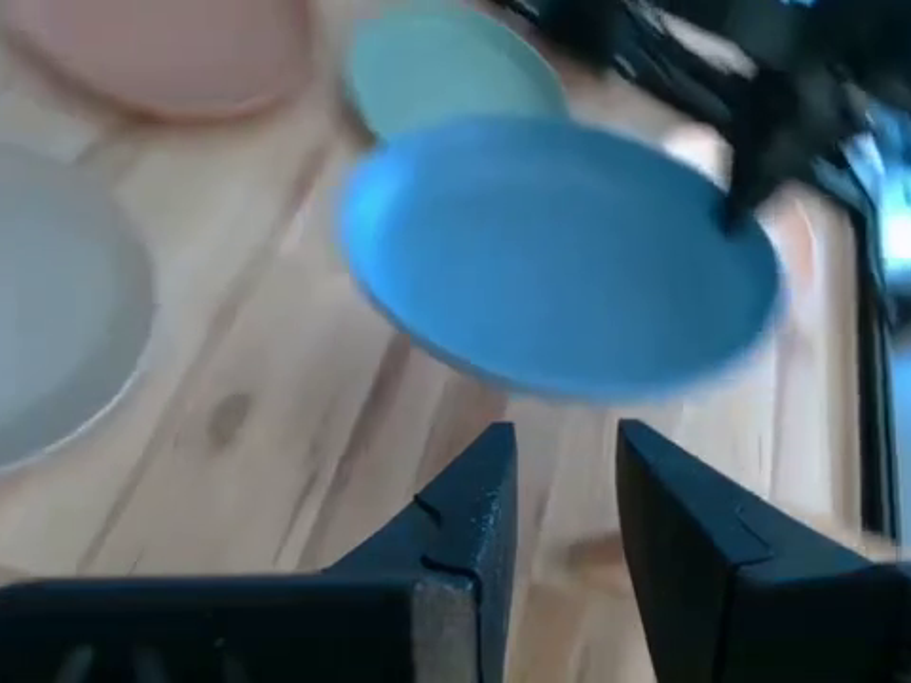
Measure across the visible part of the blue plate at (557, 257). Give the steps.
Actual size: about 18.8 cm
Edge pixels: (350, 185), (763, 330)
Size in the image = sqrt((763 - 350)^2 + (330 - 185)^2) = 438 px
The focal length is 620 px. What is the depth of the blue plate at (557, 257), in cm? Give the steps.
Distance = focal length * actual size / size in the image = 620 * 18.8 / 438 = 26.6 cm
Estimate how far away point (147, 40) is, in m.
0.41
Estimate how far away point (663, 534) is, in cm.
8.0
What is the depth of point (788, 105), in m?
0.26
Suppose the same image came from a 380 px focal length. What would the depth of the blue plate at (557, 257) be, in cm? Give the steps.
Distance = focal length * actual size / size in the image = 380 * 18.8 / 438 = 16.3 cm
